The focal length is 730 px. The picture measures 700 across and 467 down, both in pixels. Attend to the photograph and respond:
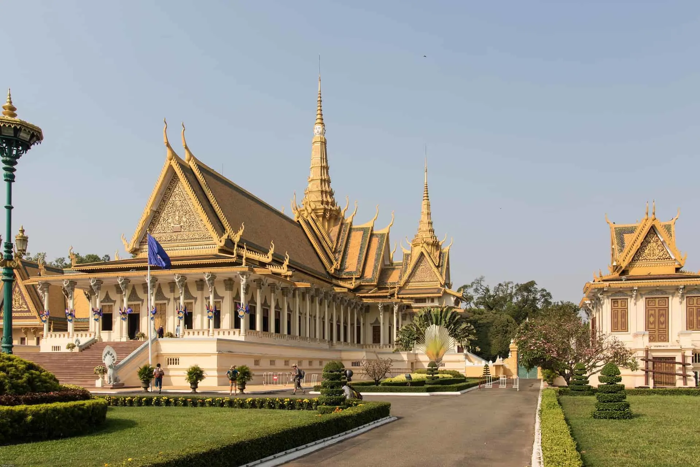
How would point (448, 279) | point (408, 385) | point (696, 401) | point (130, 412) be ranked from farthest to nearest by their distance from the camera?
point (448, 279) > point (408, 385) > point (696, 401) > point (130, 412)

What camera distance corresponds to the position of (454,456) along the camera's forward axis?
1140 cm

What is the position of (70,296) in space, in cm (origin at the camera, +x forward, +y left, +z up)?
(3388, 1301, -292)

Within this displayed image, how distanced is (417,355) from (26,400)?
36.0m

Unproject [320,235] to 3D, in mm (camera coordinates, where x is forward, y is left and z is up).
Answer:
(53812, 2168, -175)

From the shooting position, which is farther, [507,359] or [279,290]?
[507,359]

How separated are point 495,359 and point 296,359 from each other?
111 feet

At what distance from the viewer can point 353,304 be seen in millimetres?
49906

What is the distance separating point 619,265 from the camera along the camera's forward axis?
118ft

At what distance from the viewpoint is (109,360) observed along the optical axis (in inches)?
965

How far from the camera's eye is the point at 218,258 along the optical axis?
32750 mm

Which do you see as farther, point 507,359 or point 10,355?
point 507,359

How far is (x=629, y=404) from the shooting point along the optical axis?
16859 mm

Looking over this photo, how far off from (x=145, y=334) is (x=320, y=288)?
12.2m

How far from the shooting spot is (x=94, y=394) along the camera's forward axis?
69.5 ft

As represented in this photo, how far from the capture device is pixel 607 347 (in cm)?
2905

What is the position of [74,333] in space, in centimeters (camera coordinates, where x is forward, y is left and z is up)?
(3278, 1238, -449)

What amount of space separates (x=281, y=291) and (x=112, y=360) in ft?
47.0

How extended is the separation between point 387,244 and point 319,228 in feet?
21.2

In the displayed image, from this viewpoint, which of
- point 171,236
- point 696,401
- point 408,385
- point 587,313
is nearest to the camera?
point 696,401

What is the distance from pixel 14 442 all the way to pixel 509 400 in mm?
17164

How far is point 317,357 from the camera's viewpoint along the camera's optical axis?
37.7m

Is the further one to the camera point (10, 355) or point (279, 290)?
point (279, 290)
